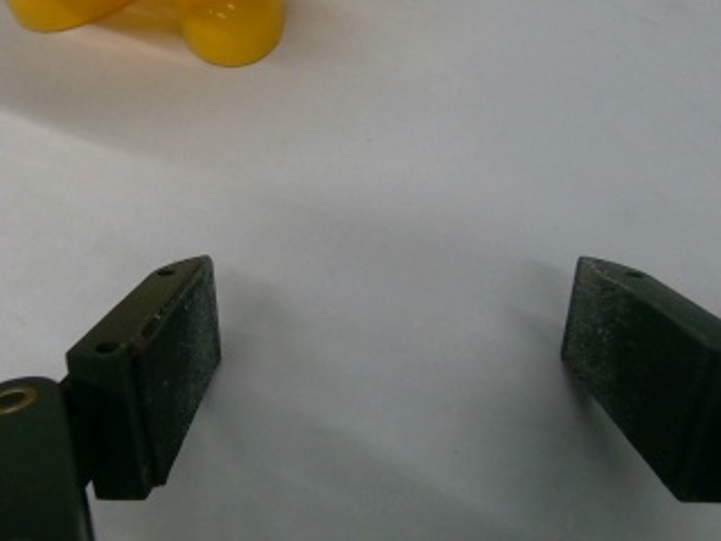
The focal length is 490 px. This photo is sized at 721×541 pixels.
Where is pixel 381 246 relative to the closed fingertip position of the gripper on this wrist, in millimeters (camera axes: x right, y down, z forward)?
(-2, -12, 4)

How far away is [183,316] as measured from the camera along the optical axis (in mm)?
76

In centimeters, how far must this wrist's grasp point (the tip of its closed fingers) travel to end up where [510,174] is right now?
4.7

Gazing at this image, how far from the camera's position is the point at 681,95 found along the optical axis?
14.3cm

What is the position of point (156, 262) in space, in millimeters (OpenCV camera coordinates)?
(-48, -2, 113)

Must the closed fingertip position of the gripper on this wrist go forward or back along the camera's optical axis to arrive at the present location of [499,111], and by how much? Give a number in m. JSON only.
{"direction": "forward", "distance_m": 0.025}

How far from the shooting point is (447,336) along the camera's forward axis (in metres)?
0.107

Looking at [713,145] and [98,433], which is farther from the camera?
[713,145]

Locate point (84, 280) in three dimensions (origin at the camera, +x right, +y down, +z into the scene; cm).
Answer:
(-6.3, 0.2, 11.1)

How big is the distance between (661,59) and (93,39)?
17.4cm

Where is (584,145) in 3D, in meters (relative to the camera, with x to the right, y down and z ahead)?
(0.061, -0.034, 0.133)

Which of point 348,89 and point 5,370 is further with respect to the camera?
point 348,89

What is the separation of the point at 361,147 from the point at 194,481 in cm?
8.8

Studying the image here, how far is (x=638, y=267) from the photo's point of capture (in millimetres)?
116

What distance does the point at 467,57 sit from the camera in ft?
0.484

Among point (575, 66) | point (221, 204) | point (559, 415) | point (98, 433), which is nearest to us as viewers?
point (98, 433)

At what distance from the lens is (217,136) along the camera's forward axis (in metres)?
0.131

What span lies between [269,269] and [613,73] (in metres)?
0.117

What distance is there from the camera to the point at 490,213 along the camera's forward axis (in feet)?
0.401

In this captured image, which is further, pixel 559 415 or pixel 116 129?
pixel 116 129

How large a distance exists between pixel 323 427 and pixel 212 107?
0.093 m

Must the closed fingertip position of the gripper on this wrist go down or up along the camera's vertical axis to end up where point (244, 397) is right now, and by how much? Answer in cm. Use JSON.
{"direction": "down", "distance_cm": 2.0}

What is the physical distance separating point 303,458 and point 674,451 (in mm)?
62

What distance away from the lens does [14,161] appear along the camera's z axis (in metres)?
0.126

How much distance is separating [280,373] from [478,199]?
0.212ft

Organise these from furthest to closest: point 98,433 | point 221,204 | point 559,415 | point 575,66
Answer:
point 575,66 > point 221,204 > point 559,415 > point 98,433

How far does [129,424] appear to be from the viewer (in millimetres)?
61
